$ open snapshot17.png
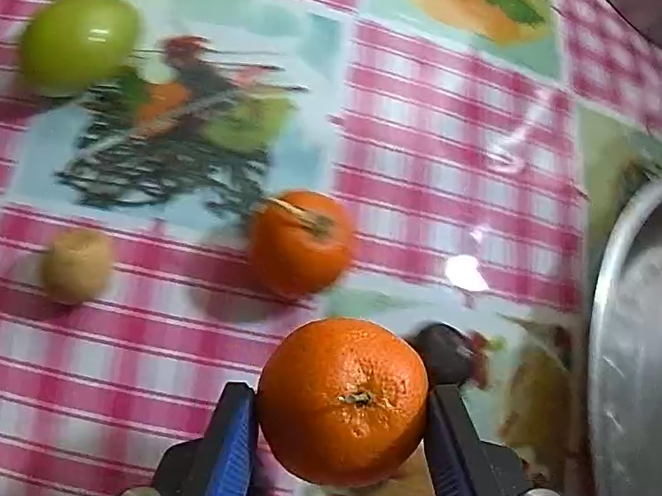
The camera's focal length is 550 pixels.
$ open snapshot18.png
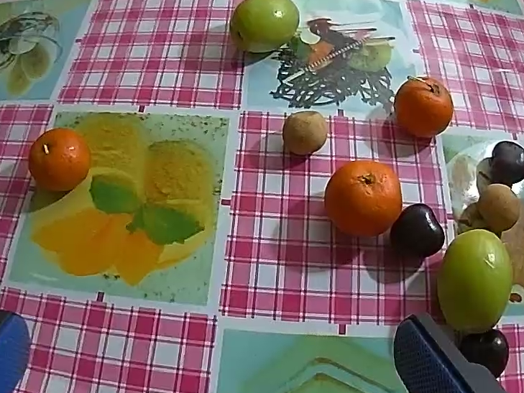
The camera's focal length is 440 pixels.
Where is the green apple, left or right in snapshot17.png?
left
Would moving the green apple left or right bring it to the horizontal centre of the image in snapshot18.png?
left
